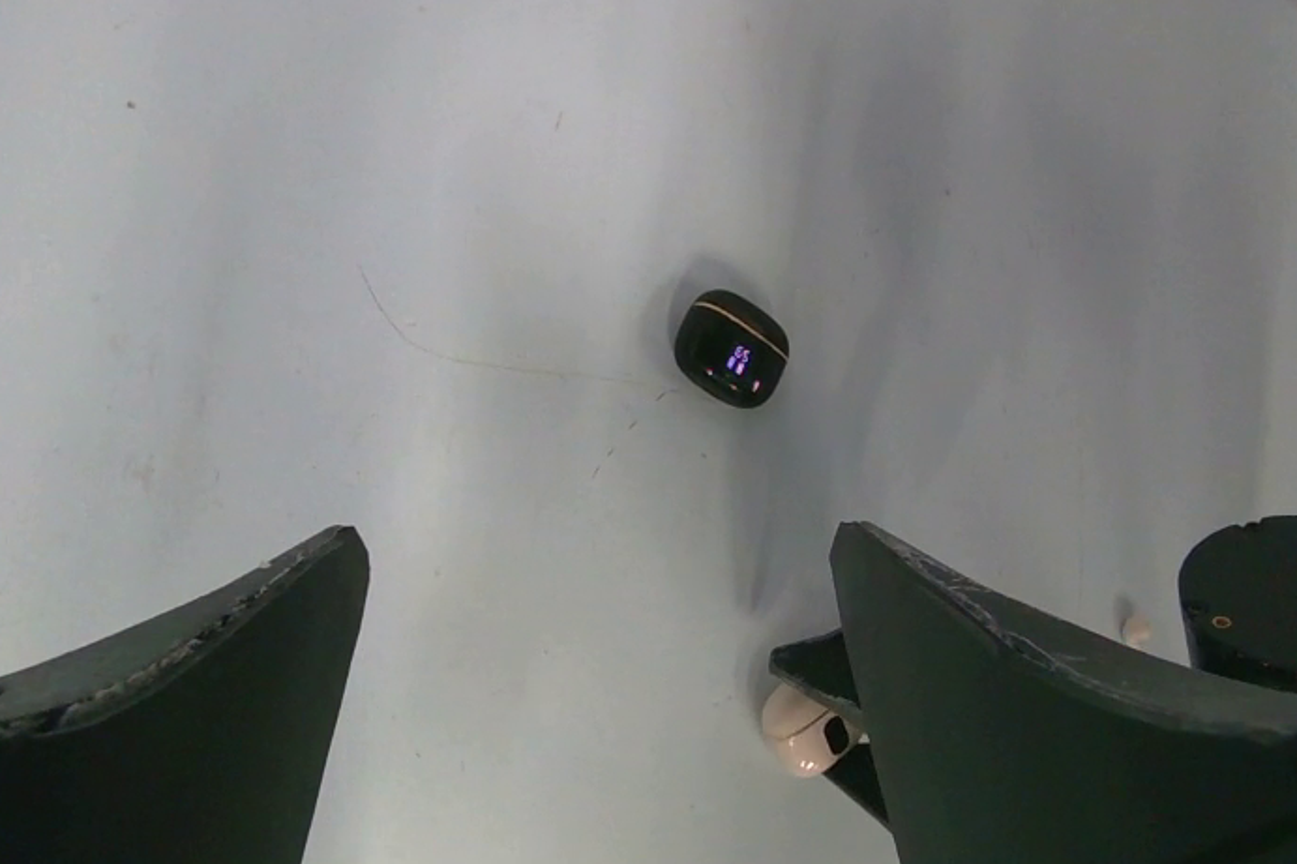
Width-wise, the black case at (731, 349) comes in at 0.053 m.
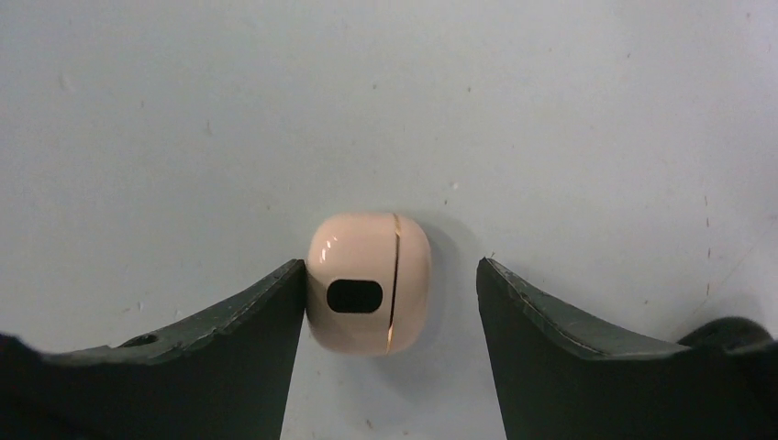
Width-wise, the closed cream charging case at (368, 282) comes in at 0.041 m.
